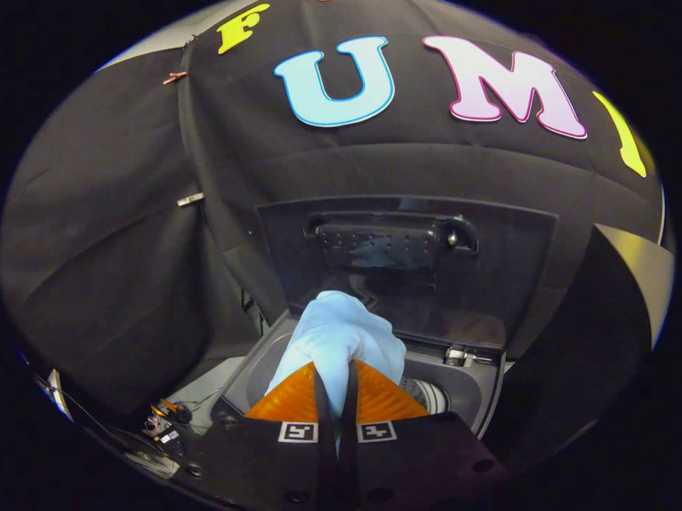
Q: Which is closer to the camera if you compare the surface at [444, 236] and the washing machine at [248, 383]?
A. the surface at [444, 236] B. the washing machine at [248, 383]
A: A
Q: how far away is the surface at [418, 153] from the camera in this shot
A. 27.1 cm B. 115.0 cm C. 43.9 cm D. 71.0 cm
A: C
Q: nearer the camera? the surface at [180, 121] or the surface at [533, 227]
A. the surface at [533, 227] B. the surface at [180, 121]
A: A
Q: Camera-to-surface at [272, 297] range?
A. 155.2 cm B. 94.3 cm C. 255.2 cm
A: B
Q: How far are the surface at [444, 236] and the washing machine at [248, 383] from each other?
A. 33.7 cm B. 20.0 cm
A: A
